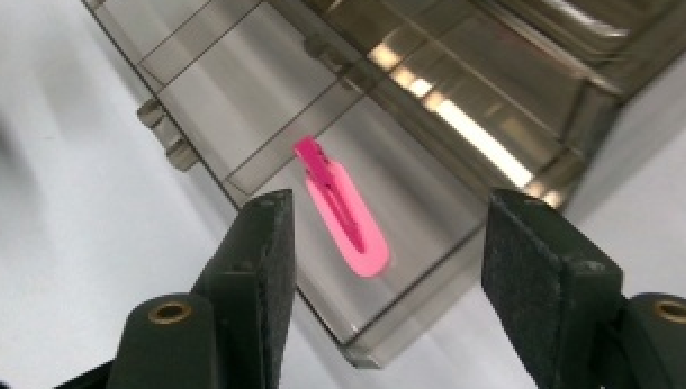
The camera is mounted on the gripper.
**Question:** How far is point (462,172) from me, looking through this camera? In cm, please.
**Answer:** 19.9

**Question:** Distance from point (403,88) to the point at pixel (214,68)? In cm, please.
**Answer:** 10.2

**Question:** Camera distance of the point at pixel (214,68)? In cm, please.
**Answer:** 25.6

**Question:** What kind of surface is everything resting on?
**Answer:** A plain white surface

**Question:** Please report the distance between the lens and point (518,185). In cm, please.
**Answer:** 19.2

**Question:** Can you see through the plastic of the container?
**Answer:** Yes, it's see-through

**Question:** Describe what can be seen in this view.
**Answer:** A see-through, smoky grey plastic case with divided sections lies open at an angle on a white surface. A pink clip sits in one of its sections near the middle of the view. Two dark gripper fingers reach in from the bottom left and bottom right.

